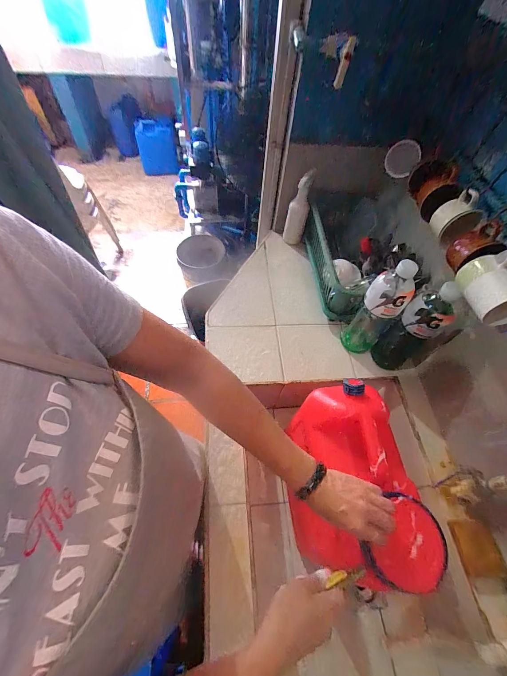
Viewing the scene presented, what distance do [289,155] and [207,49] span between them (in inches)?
39.05

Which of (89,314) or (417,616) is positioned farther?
(417,616)

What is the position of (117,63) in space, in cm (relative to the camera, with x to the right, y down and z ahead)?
(-79.5, -160.6, 170.0)

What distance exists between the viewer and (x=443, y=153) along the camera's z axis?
656 mm

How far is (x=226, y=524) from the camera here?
58.8cm

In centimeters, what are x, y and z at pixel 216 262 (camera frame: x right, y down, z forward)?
(-22.9, -46.8, 179.4)

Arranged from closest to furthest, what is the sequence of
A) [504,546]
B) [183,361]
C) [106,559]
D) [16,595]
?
[16,595] → [106,559] → [183,361] → [504,546]

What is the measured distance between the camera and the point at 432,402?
74.1 centimetres

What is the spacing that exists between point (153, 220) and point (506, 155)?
7.088ft

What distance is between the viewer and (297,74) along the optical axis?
0.633m

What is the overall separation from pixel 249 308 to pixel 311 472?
567 mm

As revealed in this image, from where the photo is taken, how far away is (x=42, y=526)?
0.193 metres

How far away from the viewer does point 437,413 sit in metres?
0.727

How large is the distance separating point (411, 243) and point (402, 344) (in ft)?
0.870

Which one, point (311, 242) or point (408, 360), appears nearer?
point (408, 360)

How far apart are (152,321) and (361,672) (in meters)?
0.895

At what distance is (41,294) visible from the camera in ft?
0.691

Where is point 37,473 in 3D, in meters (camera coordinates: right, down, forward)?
(-0.143, 0.090, 0.192)

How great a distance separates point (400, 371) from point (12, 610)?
818 mm

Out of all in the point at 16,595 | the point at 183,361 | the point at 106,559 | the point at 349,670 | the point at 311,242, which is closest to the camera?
the point at 16,595

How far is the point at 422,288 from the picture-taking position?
0.703 metres

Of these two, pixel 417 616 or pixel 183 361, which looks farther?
pixel 417 616

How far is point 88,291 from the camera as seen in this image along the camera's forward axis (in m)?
0.248
